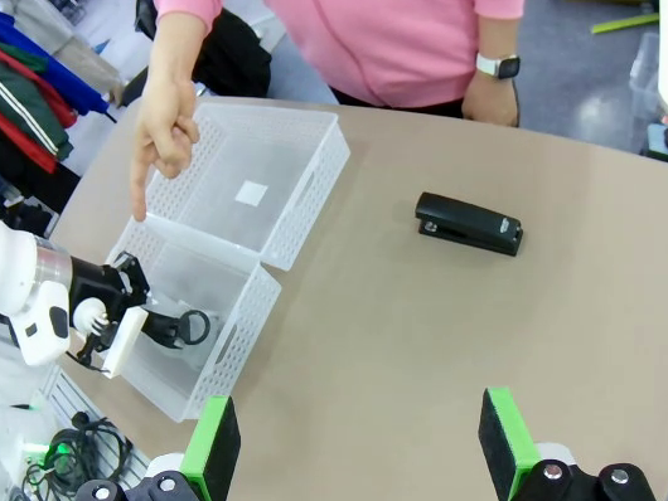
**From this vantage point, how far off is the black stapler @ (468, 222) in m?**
about 0.464 m

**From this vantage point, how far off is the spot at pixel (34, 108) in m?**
about 1.544 m

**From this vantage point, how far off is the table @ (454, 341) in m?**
about 0.462 m

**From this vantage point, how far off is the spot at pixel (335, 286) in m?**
about 0.554 m

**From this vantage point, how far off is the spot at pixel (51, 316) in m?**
about 0.382 m

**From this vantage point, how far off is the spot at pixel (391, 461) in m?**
about 0.435 m

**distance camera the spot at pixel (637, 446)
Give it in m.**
about 0.335 m

